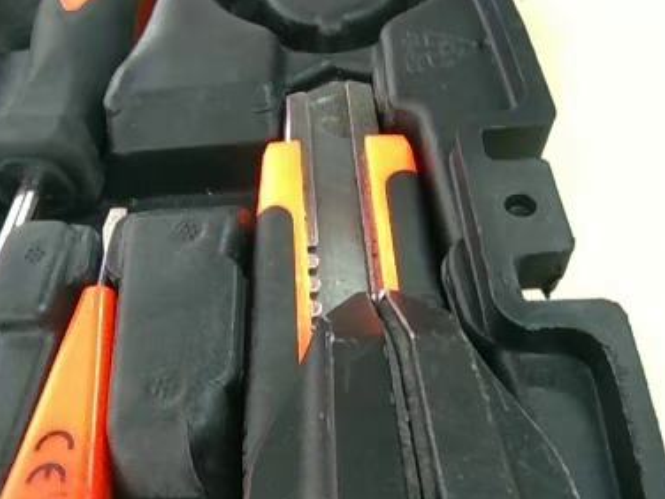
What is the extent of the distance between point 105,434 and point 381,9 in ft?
0.379

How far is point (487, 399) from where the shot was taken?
73 millimetres

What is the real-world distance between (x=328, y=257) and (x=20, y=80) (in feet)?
0.321

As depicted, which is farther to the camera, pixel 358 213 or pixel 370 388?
pixel 358 213

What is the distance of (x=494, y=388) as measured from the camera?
0.254ft

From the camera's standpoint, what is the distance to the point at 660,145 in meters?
0.151

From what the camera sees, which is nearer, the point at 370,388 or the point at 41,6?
the point at 370,388

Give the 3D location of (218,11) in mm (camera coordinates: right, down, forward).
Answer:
(-25, -53, 158)

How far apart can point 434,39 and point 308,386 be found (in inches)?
3.63

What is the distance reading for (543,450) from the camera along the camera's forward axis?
0.222 ft

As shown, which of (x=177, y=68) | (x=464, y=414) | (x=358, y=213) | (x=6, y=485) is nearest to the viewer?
(x=464, y=414)

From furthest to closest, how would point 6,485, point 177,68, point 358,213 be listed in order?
point 177,68
point 358,213
point 6,485

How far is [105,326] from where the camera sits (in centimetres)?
11.0

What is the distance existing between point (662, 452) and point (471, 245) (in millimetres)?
40

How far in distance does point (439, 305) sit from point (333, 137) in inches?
1.71

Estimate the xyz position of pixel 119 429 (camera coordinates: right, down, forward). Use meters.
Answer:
(-0.030, 0.025, 0.097)

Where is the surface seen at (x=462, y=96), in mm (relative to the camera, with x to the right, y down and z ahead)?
(24, -28, 132)

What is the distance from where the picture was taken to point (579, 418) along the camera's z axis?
91mm

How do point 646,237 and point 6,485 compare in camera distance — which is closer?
point 6,485

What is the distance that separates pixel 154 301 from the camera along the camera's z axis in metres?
0.109

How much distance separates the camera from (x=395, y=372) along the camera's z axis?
0.258 feet

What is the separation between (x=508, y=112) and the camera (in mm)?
124

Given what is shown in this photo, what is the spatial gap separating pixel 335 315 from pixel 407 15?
8.3 cm
